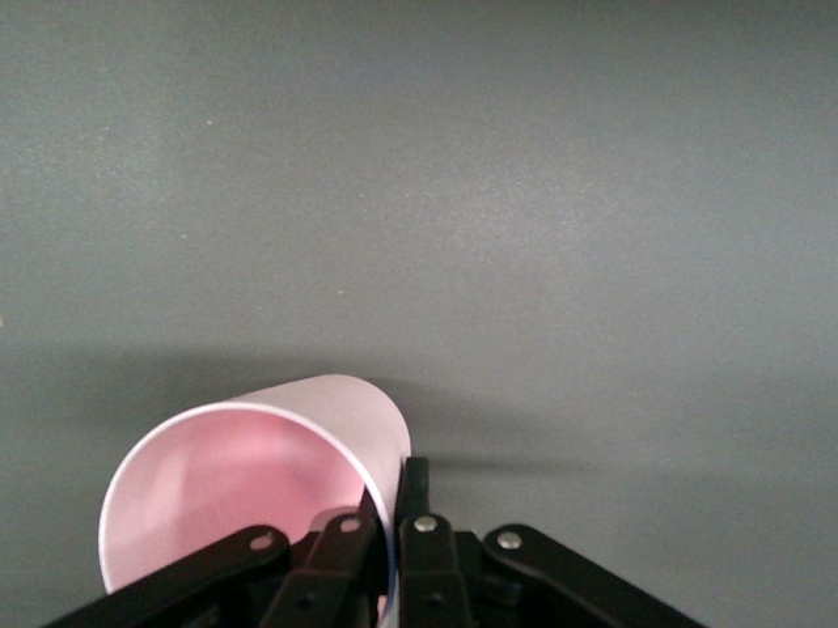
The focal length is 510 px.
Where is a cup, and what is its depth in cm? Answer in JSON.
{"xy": [278, 457], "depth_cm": 21.5}
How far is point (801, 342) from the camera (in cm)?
23.1
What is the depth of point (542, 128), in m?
0.215
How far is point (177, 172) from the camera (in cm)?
20.5
